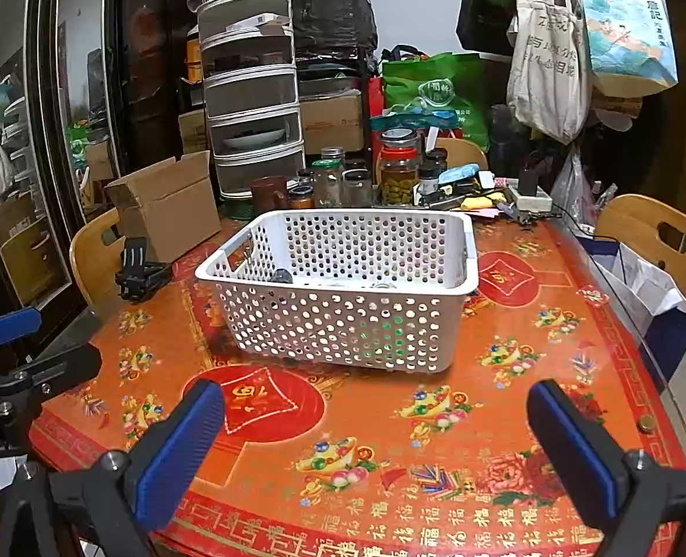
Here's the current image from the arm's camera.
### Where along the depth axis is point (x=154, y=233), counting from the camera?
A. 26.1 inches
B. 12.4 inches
A

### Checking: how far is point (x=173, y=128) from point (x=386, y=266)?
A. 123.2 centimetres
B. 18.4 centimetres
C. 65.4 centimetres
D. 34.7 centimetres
A

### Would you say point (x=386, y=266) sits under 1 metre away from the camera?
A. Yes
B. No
A

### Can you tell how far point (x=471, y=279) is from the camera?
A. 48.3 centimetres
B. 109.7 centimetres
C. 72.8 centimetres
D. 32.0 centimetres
D

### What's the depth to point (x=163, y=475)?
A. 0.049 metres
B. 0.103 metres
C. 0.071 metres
C

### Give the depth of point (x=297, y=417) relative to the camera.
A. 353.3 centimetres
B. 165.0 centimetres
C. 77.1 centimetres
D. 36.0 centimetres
D

